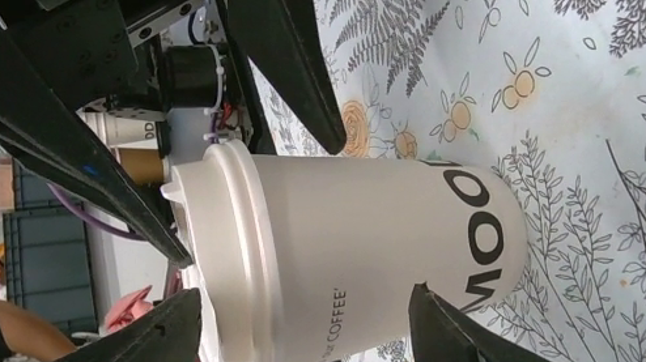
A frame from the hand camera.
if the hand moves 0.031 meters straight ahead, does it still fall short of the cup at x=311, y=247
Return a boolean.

False

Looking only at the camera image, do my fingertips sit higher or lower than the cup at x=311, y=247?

Lower

